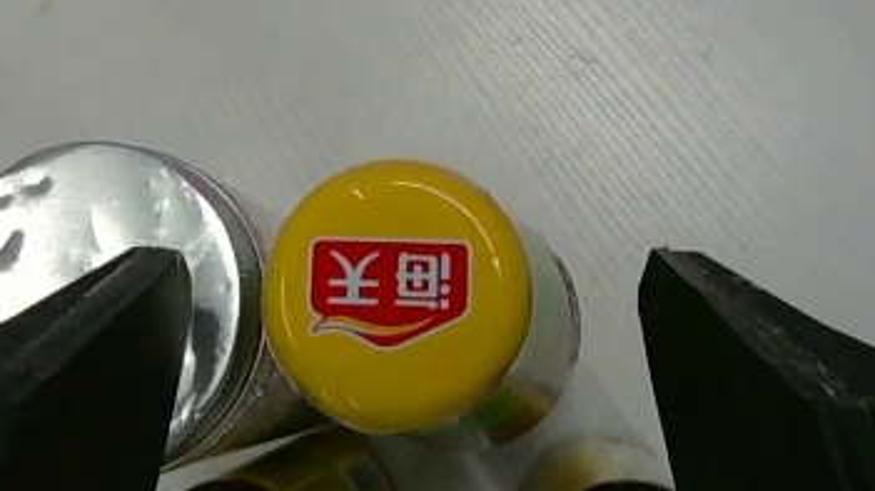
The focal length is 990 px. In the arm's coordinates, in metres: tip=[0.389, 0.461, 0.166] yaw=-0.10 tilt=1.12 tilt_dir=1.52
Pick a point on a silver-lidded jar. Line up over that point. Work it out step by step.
Silver-lidded jar: at (66, 210)
Spot straight below the gripper: (410, 270)
Gap right in the picture ≈ -0.059 m
Gap up in the picture ≈ 0.011 m
Picture right, in the arm's axes = (cos(yaw), sin(yaw)) = (cos(-0.10), sin(-0.10)) = (0.995, -0.100)
Picture up, in the arm's axes = (-sin(yaw), cos(yaw)) = (0.100, 0.995)
Move = gap right × picture right + gap up × picture up = -0.059 × (0.995, -0.100) + 0.011 × (0.100, 0.995) = (-0.058, 0.017) m
New position = tip + move = (0.389, 0.461) + (-0.058, 0.017) = (0.331, 0.478) m
Length of the move = √((-0.058)² + 0.017²) = 0.060 m
Lined up before the move (within 0.02 m)? 0.060 ≥ 0.02, so no
